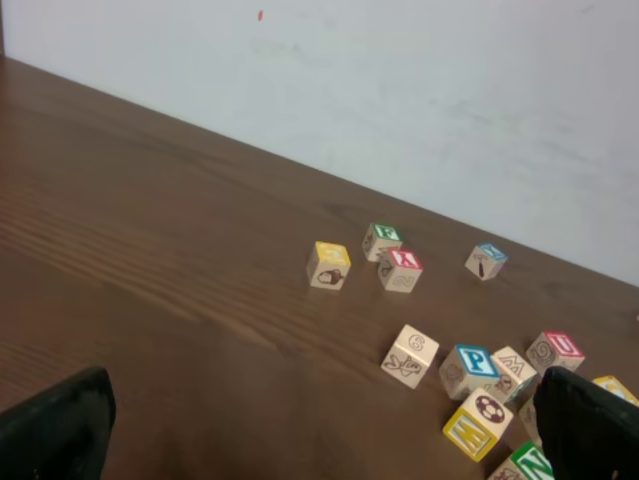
> Is the surface at 582,335 at a shallower depth than the surface at 364,115? (Y/N)
Y
> depth from camera for the surface at 278,254
Answer in cm.
Approximately 42.1 centimeters.
> Quick check: how far is the surface at 478,184 from the surface at 241,420, in cm?
My estimate is 45.9 centimeters.
